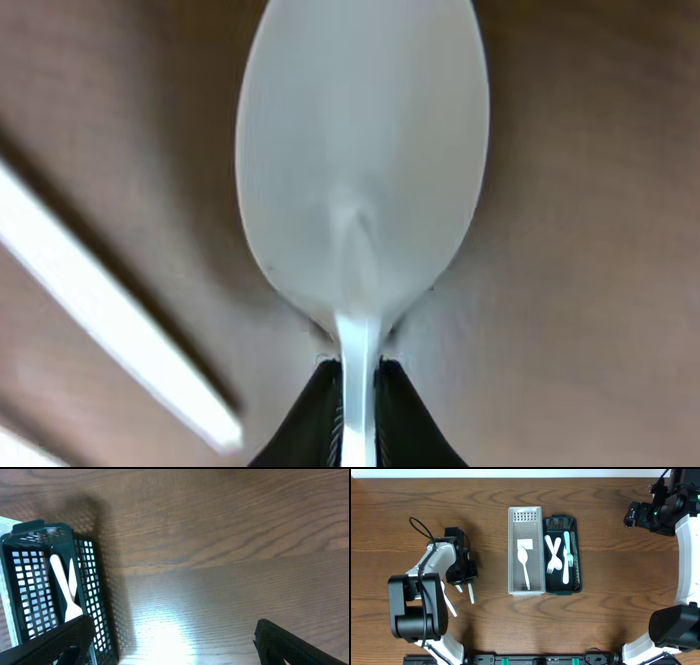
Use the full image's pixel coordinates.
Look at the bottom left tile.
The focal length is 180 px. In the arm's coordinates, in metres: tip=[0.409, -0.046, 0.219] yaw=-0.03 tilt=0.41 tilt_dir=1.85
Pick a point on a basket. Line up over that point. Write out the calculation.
Basket: pixel (96, 578)
Going straight down, the gripper lands at: (190, 580)
Offset right in the image ≈ -0.168 m
Offset up in the image ≈ 0.003 m
Image right, in the arm's axes = (cos(yaw), sin(yaw)) = (cos(-0.03), sin(-0.03)) = (1.000, -0.030)
Image up, in the arm's axes = (-sin(yaw), cos(yaw)) = (0.030, 1.000)
Move = offset right × image right + offset up × image up = -0.168 × (1.000, -0.030) + 0.003 × (0.030, 1.000) = (-0.168, 0.008) m
Target = tip + move = (0.409, -0.046) + (-0.168, 0.008) = (0.241, -0.038) m
Distance to move = √((-0.168)² + 0.008²) = 0.168 m
Lined up before moving (within 0.02 m)? 0.168 ≥ 0.02, so no
